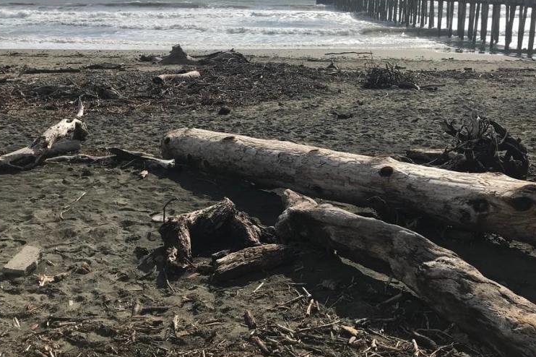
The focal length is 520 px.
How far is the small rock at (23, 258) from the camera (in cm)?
381.8
